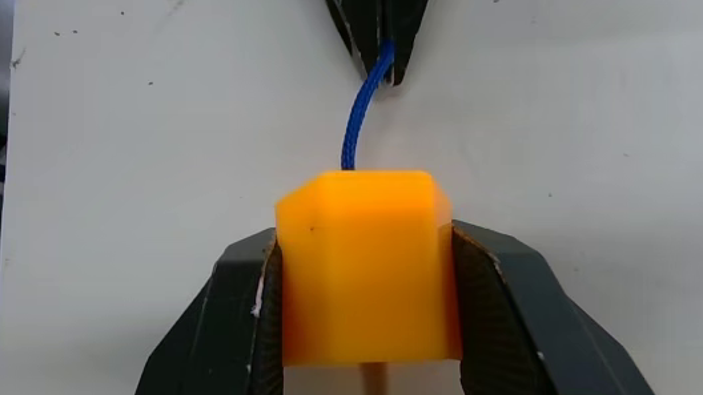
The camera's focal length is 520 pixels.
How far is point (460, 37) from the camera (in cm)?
11.9
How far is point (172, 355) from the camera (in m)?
0.065
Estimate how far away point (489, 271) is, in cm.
7.5
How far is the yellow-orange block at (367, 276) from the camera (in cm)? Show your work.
True size ≈ 2.9 cm
Edge pixels: (361, 171), (372, 360)
Apparent size = √((372 − 361)² + (360 − 171)²) = 189 px
Distance = focal length × true size ÷ apparent size = 520 × 2.9 ÷ 189 = 8.0 cm
